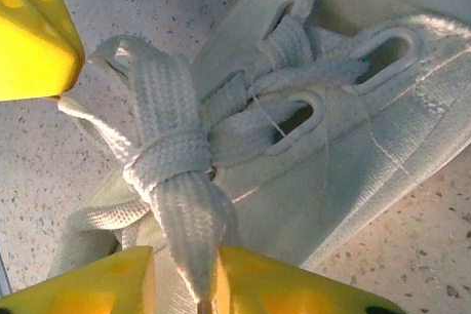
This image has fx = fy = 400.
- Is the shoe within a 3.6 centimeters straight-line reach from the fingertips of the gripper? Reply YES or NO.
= NO
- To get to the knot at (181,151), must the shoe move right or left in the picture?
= left
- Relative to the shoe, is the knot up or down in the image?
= down
